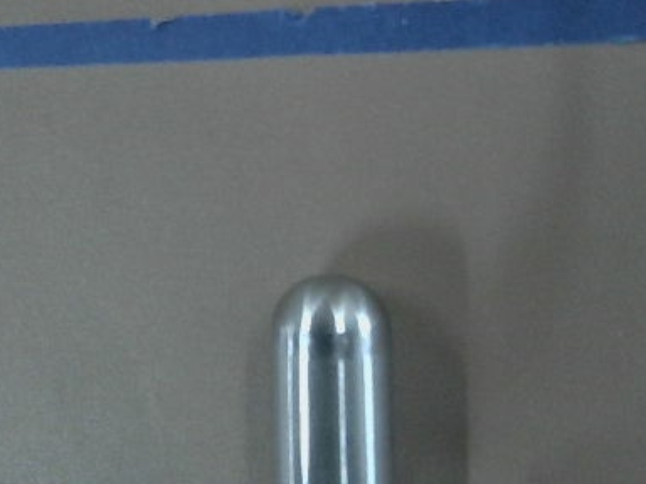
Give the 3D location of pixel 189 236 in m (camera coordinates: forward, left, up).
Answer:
(0.175, 0.030, 0.001)

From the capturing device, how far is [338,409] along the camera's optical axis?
0.531 ft

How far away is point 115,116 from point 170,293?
0.042 metres

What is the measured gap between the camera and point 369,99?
6.32 inches

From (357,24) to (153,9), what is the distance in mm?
45

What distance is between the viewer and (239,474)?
0.184 meters

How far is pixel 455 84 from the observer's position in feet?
0.514

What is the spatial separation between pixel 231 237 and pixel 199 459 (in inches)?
2.14

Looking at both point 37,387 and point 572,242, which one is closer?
point 572,242

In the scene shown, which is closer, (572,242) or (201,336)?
(572,242)

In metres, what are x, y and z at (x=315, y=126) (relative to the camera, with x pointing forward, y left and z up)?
(0.164, 0.002, 0.024)

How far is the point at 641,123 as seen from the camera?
0.495 ft

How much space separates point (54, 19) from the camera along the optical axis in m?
0.172

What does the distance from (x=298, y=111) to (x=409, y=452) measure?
0.254 ft

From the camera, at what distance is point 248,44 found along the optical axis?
16.3cm

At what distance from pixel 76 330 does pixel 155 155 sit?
0.157 ft

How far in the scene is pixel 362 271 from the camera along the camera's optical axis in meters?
0.168

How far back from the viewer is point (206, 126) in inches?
6.66

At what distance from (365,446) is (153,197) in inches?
2.78

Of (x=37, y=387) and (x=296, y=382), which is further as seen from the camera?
(x=37, y=387)

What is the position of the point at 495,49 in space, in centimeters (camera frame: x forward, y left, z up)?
(15.3, -3.3, 3.8)
